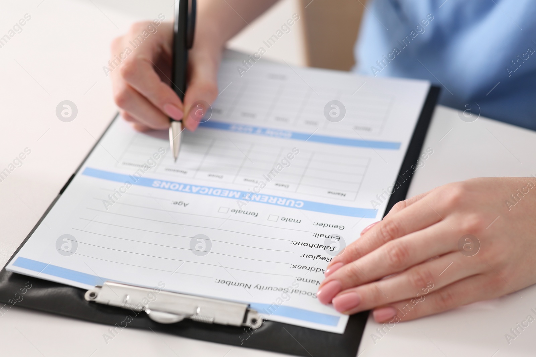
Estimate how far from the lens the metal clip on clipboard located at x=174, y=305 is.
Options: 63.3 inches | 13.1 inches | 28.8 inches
13.1 inches
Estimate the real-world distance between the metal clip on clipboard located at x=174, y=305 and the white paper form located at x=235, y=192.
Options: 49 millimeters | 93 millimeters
93 millimeters
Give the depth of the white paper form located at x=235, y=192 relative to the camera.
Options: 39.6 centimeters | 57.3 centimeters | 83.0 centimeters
39.6 centimeters
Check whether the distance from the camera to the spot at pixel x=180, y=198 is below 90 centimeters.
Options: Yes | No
Yes
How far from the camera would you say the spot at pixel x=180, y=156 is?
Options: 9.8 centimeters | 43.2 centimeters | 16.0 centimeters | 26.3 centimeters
43.2 centimeters
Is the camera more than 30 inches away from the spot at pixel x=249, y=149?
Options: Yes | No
No
